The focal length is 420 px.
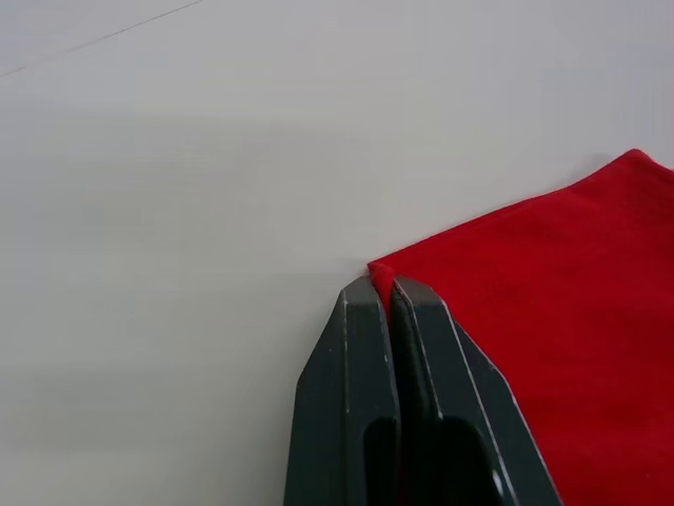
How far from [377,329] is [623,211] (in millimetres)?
88

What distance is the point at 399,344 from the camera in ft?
0.233

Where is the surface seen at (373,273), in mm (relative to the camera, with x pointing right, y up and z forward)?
(9, -5, 104)

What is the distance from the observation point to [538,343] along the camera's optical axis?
9.5 centimetres

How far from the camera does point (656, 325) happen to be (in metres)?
0.100

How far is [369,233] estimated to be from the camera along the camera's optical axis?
0.352ft

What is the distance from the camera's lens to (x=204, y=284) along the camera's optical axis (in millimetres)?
99

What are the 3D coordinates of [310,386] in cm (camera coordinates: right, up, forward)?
(-0.4, -2.0, 6.2)

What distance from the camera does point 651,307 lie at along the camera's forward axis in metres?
0.102

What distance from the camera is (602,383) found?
9.0cm

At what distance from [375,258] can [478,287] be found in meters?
0.026

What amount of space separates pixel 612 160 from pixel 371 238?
0.253 ft

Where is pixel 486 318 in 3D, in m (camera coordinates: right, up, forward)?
(0.035, -0.016, 0.097)

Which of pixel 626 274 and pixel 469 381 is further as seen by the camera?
pixel 626 274

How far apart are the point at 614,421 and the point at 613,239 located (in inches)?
1.88

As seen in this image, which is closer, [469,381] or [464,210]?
[469,381]

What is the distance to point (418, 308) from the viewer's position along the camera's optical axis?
2.83 inches

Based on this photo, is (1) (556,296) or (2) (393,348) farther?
(1) (556,296)

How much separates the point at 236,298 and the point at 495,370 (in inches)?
2.37

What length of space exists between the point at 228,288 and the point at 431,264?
50 millimetres

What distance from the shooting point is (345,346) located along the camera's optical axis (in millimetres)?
65
